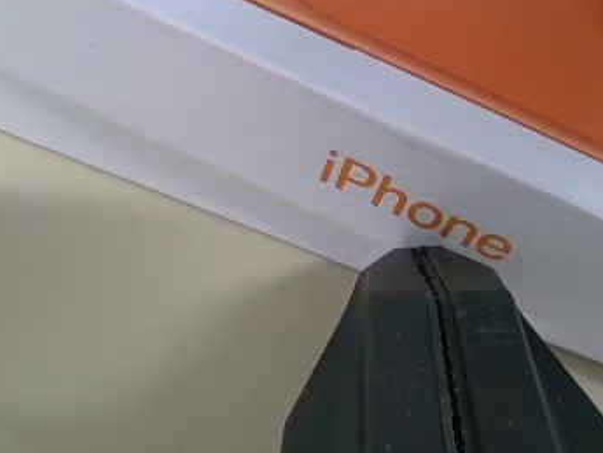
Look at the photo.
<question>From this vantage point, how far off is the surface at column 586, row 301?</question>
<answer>3.6 in.</answer>
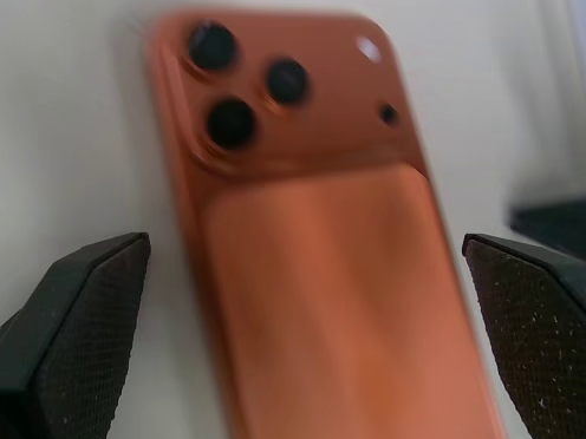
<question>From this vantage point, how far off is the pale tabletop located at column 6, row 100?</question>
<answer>3.6 in.</answer>
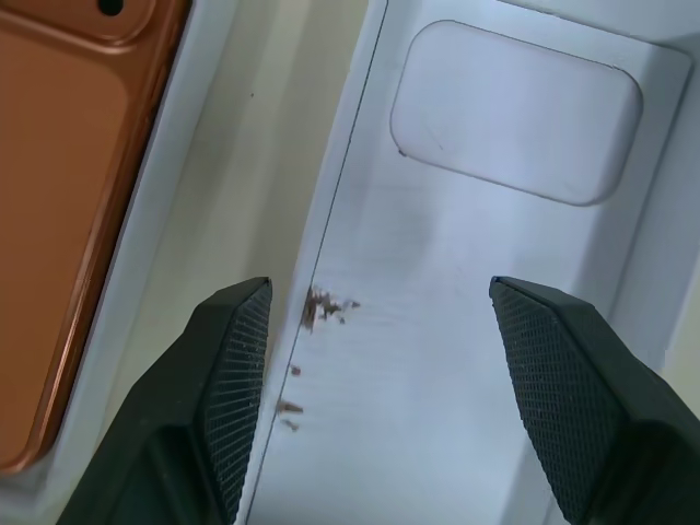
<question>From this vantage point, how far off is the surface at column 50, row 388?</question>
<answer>4.4 in.</answer>
